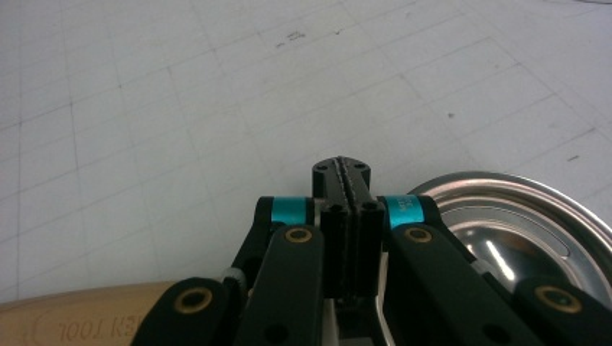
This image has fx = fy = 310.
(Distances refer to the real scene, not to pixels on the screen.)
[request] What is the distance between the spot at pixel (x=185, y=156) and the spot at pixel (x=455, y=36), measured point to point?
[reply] 5.2 in
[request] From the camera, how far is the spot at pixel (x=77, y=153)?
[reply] 5.3 in
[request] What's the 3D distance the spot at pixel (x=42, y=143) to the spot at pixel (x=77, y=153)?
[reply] 0.8 in
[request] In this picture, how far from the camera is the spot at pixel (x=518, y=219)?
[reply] 3.5 in
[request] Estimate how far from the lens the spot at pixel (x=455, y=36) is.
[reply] 5.7 in
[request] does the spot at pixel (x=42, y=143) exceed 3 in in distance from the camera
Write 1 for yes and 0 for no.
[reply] 1
